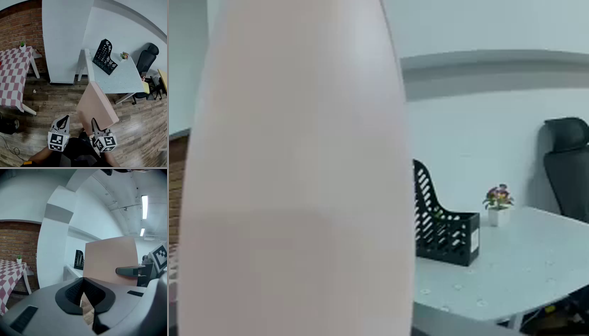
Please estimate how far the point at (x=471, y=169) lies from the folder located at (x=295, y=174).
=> 114.0 cm
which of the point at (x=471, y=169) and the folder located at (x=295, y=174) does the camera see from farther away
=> the point at (x=471, y=169)
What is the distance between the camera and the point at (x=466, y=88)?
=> 108.0 cm
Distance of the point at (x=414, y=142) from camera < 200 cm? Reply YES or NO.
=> YES
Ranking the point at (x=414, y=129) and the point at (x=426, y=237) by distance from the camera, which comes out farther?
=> the point at (x=414, y=129)
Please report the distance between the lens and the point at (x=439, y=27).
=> 89.6 cm
